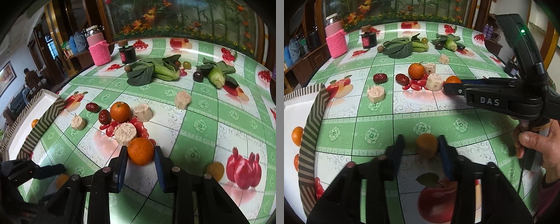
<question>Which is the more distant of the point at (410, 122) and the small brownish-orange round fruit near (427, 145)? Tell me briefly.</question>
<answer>The more distant is the point at (410, 122).</answer>
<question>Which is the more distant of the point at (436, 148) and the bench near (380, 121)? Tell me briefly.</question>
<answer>The more distant is the bench near (380, 121).</answer>
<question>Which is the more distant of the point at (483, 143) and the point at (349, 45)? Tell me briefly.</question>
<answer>The more distant is the point at (349, 45).</answer>
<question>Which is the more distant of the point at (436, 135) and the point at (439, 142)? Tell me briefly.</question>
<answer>The more distant is the point at (436, 135).</answer>
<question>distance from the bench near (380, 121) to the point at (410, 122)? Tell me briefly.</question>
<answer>It's about 4.2 centimeters.</answer>
